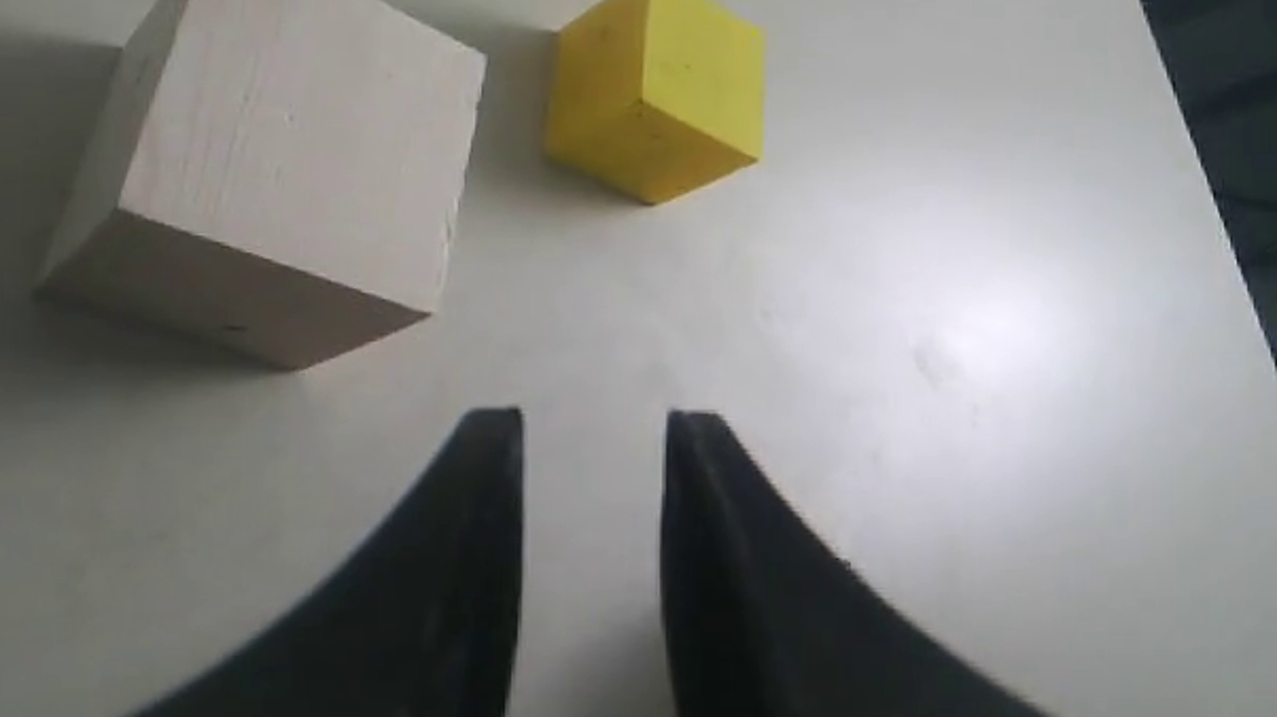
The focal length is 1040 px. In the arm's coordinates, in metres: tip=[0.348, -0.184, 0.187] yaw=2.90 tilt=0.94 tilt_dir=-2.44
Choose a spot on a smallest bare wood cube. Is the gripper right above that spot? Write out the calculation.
Smallest bare wood cube: at (261, 208)
Where the gripper would land: (100, 548)
Offset right in the image ≈ 0.005 m
Offset up in the image ≈ 0.072 m
Image right, in the arm's axes = (cos(yaw), sin(yaw)) = (cos(2.90), sin(2.90)) = (-0.971, 0.239)
Image up, in the arm's axes = (-sin(yaw), cos(yaw)) = (-0.239, -0.971)
Move = offset right * image right + offset up * image up = 0.005 * (-0.971, 0.239) + 0.072 * (-0.239, -0.971) = (-0.022, -0.069) m
Goal = tip + move = (0.348, -0.184) + (-0.022, -0.069) = (0.326, -0.253) m
Distance to move = sqrt((-0.022)^2 + (-0.069)^2) = 0.072 m
Lined up (within 0.02 m)? 0.072 >= 0.02, so no
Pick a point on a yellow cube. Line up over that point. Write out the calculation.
Yellow cube: at (656, 92)
Where the gripper would land: (100, 548)
Offset right in the image ≈ 0.146 m
Offset up in the image ≈ 0.153 m
Image right, in the arm's axes = (cos(yaw), sin(yaw)) = (cos(2.90), sin(2.90)) = (-0.971, 0.239)
Image up, in the arm's axes = (-sin(yaw), cos(yaw)) = (-0.239, -0.971)
Move = offset right * image right + offset up * image up = 0.146 * (-0.971, 0.239) + 0.153 * (-0.239, -0.971) = (-0.178, -0.114) m
Goal = tip + move = (0.348, -0.184) + (-0.178, -0.114) = (0.170, -0.298) m
Distance to move = sqrt((-0.178)^2 + (-0.114)^2) = 0.211 m
Lined up before the move (within 0.02 m)? 0.211 >= 0.02, so no
